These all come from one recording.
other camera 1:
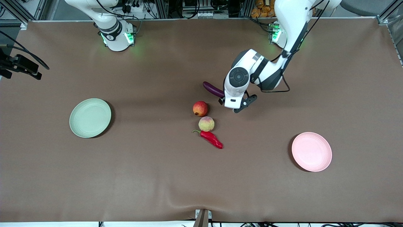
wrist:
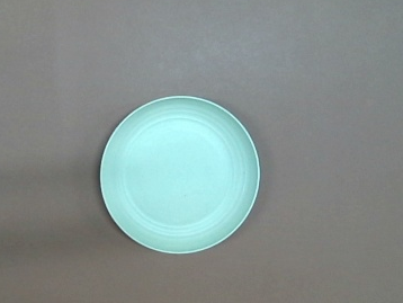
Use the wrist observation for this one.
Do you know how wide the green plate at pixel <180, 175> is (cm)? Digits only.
22.5
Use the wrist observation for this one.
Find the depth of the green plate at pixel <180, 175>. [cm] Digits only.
62.7
